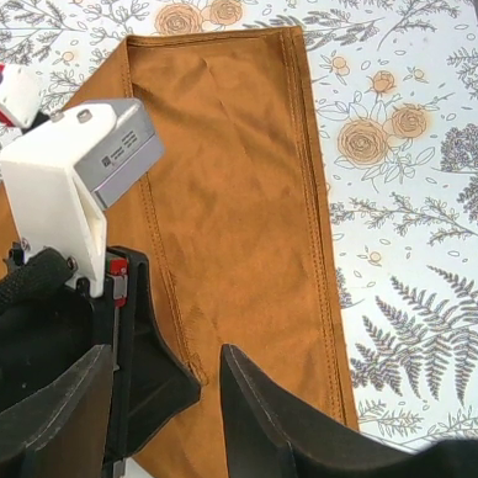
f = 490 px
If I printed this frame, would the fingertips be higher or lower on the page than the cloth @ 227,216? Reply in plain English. In the frame, the fingertips appear lower than the cloth @ 227,216.
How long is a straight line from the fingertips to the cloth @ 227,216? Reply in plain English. Distance from the claw tips to the cloth @ 227,216 is estimated at 24 centimeters.
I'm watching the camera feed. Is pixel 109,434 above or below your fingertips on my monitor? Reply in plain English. In the frame, pixel 109,434 is below the fingertips.
